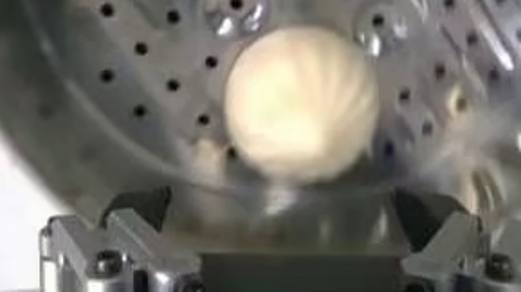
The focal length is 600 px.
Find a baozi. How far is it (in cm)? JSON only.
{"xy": [300, 98], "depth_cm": 26.3}
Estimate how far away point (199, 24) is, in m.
0.289
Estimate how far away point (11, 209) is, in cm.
47.6
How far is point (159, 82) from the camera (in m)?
0.298
